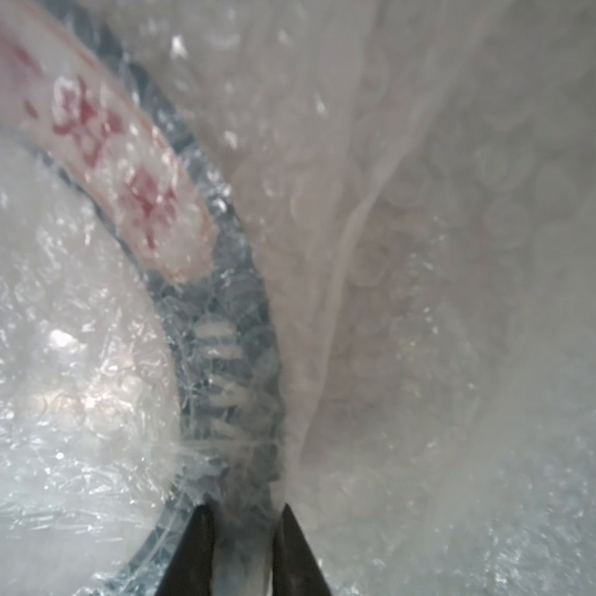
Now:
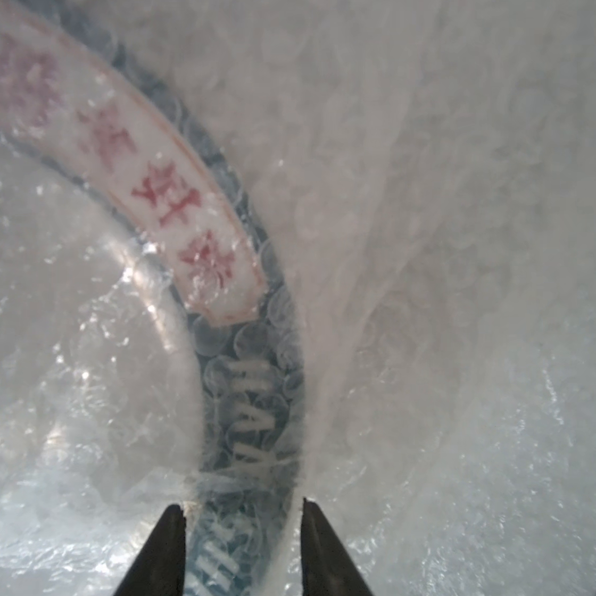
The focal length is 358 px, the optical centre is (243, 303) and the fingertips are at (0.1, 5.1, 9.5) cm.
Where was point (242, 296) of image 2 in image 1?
[192, 243]
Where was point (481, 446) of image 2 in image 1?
[571, 414]
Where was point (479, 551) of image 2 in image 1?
[571, 545]
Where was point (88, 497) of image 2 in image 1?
[72, 461]
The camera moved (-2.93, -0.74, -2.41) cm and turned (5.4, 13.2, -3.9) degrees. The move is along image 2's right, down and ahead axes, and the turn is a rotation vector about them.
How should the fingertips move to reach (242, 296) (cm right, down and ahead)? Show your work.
Same point in image 1: (192, 243)
Lens distortion: small
Without the rotation = (192, 243) rotated by (-5.4, -13.2, 3.9) degrees = (108, 268)
Parallax in x = 108 − 242 = -134 px
Pixels from centre = 108 − 243 = -135 px
Depth = (focal length × move right − pixels from centre × move ahead) ÷ parallax = (358 × (-2.93) − (-135) × (-2.41)) ÷ (-134) = (-1048.94 − 325.35) ÷ (-134) = -1374.29 ÷ (-134) = 10.3 cm
Right of the camera = (x − centre x) × depth ÷ focal length = (242 − 243) × 10.3 ÷ 358 = 0.0 cm
Down from the camera = (y − centre y) × depth ÷ focal length = (296 − 303) × 10.3 ÷ 358 = -0.2 cm
From the fingertips = (right, down, depth) − fingertips = (0.0, -0.2, 10.3) − (0.1, 5.1, 9.5) = (-0.1, -5.3, 0.8) cm
Would the fingertips close on that exact spot? no
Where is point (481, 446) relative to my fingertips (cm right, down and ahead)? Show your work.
Same point in image 1: (571, 414)
Lens distortion: small
Without the rotation = (571, 414) rotated by (-5.4, -13.2, 3.9) degrees = (444, 449)
Parallax in x = 444 − 481 = -37 px
Pixels from centre = 444 − 243 = 201 px
Depth = (focal length × move right − pixels from centre × move ahead) ÷ parallax = (358 × (-2.93) − 201 × (-2.41)) ÷ (-37) = (-1048.94 − (-484.41)) ÷ (-37) = -564.53 ÷ (-37) = 15.3 cm
Right of the camera ≈ 10.2 cm
Down from the camera ≈ 5.7 cm
From the fingertips = (right, down, depth) − fingertips = (10.2, 5.7, 15.3) − (0.1, 5.1, 9.5) = (10.1, 0.6, 5.8) cm
Would the fingertips close on that exact spot? no
